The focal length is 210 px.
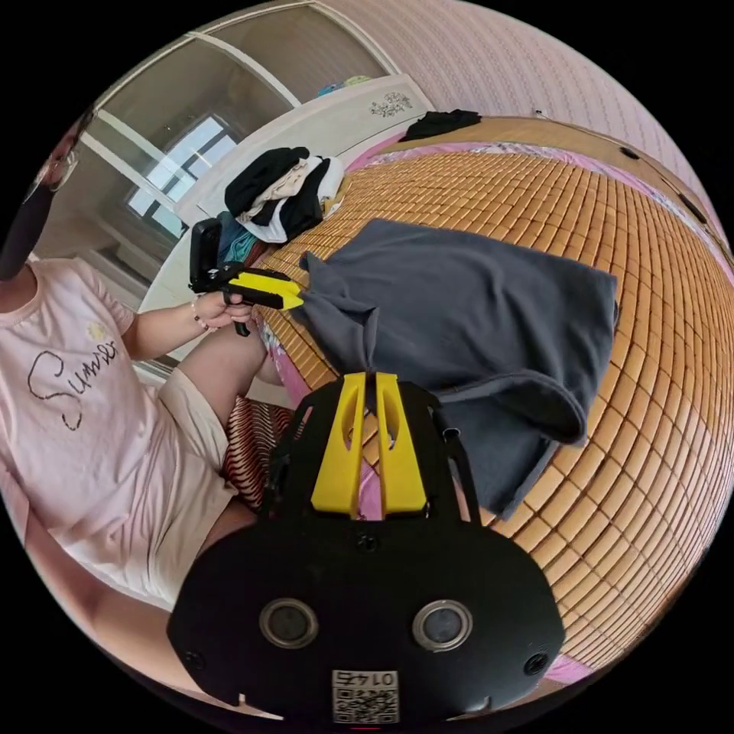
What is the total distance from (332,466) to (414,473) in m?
0.028

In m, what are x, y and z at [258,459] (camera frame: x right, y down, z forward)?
(-0.202, 0.155, 0.343)

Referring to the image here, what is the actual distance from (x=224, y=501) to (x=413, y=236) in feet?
1.785

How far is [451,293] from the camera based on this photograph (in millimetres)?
246

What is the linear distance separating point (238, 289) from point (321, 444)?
255 millimetres

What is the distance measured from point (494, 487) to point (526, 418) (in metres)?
0.065

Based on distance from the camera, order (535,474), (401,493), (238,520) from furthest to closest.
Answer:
(238,520) → (535,474) → (401,493)

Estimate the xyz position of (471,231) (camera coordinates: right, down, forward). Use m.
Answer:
(0.169, -0.237, 0.285)

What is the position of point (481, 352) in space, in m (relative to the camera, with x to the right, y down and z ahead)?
(0.115, -0.023, 0.202)

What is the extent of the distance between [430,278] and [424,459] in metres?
0.265

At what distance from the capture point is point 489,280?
0.732 ft

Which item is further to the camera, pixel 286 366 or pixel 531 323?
pixel 286 366

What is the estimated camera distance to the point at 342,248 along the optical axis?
413 millimetres

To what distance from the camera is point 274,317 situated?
45.6 centimetres

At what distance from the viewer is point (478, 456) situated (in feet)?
0.539

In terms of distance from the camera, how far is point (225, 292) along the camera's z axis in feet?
0.767

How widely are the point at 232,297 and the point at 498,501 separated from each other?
0.370 metres

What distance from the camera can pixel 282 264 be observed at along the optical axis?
1.949 ft

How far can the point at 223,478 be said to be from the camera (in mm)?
322

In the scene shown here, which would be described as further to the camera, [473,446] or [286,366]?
[286,366]

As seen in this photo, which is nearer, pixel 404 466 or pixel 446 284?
pixel 404 466

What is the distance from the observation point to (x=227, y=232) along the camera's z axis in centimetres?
60.0

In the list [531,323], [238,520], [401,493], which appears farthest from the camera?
[238,520]
